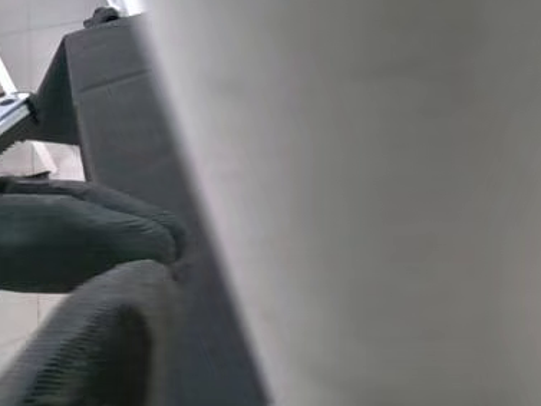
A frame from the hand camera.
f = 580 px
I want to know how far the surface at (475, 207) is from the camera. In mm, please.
roughly 51 mm
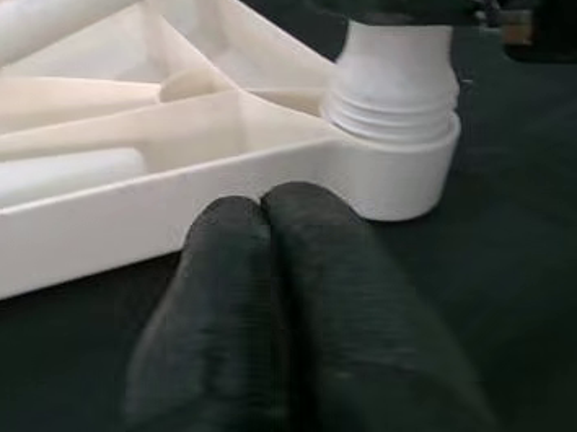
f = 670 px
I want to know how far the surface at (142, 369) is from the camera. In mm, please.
roughly 68 mm
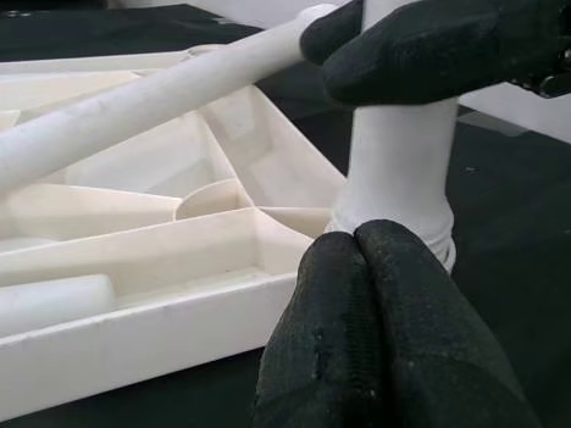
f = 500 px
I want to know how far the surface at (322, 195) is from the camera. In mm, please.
roughly 252 mm
